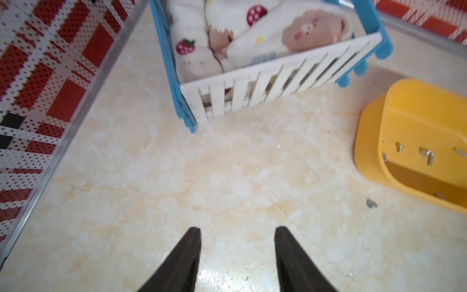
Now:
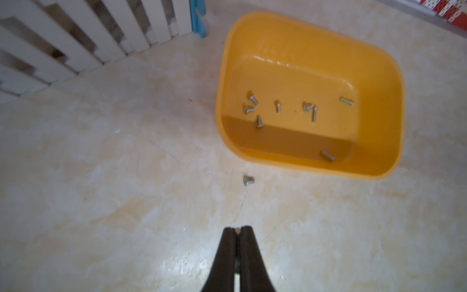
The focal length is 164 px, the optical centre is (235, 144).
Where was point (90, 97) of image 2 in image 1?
[264, 120]
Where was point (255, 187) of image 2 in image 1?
[376, 211]
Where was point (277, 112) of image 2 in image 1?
[398, 151]
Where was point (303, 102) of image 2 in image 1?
[420, 147]
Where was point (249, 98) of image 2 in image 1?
hidden
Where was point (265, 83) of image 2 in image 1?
[388, 127]
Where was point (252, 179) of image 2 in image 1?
[374, 204]
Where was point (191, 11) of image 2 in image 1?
[347, 71]
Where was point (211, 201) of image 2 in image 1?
[340, 214]
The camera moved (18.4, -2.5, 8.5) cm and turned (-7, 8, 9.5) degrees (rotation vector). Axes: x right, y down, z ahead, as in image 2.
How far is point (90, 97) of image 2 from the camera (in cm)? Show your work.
Same point in image 1: (264, 120)
Lens distortion: small
Corrected for the turn = (264, 120) rotated by (7, -8, -9.5) degrees = (235, 97)
Parallax in x = 235 − 90 = 145 px
Pixels from centre = 235 − 235 = 0 px
Depth = (focal length × move right − pixels from centre × move ahead) ÷ parallax = (164 × 18.4 − 0 × 8.5) ÷ 145 = (3017.6 − 0) ÷ 145 = 3017.6 ÷ 145 = 20.8 cm
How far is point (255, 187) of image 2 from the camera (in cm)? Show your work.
Same point in image 1: (376, 211)
Lens distortion: small
Corrected for the turn = (376, 211) rotated by (7, -8, -9.5) degrees = (343, 164)
Parallax in x = 343 − 255 = 88 px
Pixels from centre = 343 − 235 = 108 px
Depth = (focal length × move right − pixels from centre × move ahead) ÷ parallax = (164 × 18.4 − 108 × 8.5) ÷ 88 = (3017.6 − 918) ÷ 88 = 2099.6 ÷ 88 = 23.9 cm
